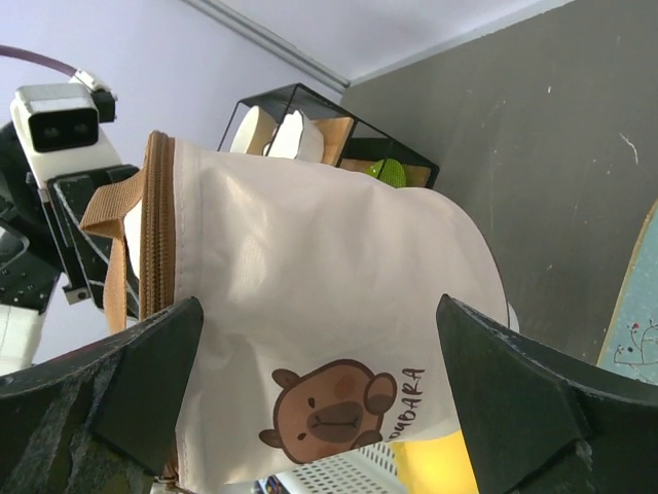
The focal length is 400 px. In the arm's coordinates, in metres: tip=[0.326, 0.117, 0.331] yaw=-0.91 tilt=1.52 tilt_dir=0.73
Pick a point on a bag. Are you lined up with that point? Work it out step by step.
Bag: pixel (319, 268)
Where the gripper would land if lowered vertically: (420, 339)
Gap right in the picture ≈ -0.004 m
Gap up in the picture ≈ 0.019 m
Picture right, in the arm's axes = (cos(yaw), sin(yaw)) = (cos(-0.91), sin(-0.91)) = (0.614, -0.790)
Picture up, in the arm's axes = (-sin(yaw), cos(yaw)) = (0.790, 0.614)
Move = gap right × picture right + gap up × picture up = -0.004 × (0.614, -0.790) + 0.019 × (0.790, 0.614) = (0.013, 0.015) m
Target = tip + move = (0.326, 0.117) + (0.013, 0.015) = (0.339, 0.132) m
Length of the move = √(0.013² + 0.015²) = 0.01985 m
Lined up (within 0.02 m)? 0.01985 < 0.02, so yes
